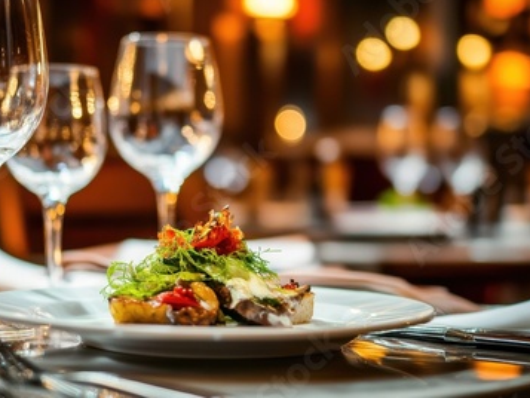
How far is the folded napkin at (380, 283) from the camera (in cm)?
103.4
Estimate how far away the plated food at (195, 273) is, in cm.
73.7
